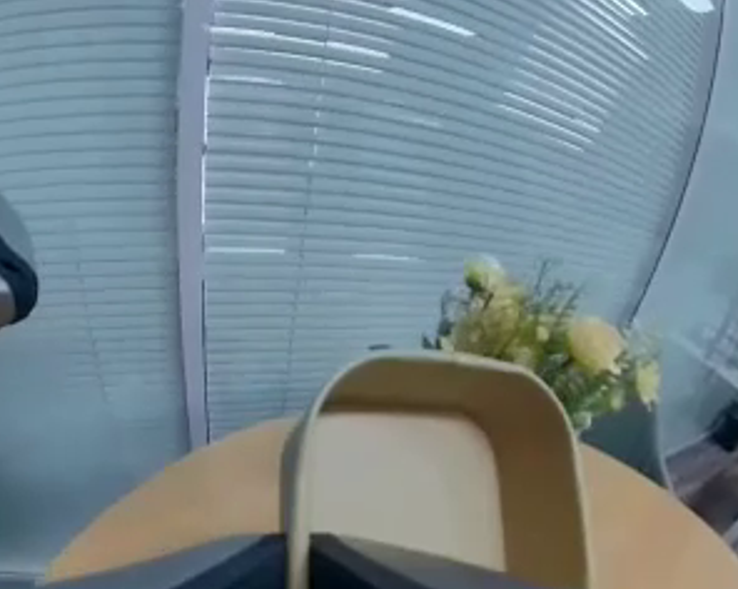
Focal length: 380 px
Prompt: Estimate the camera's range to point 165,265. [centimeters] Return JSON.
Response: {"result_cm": 50.0}

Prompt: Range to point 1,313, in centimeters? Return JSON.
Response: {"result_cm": 11.1}

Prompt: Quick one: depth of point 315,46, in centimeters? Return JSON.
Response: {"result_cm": 45.7}

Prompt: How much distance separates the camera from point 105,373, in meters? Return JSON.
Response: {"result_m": 0.522}

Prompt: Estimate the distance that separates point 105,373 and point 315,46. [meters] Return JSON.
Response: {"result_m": 0.592}

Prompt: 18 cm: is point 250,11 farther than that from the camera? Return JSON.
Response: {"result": true}

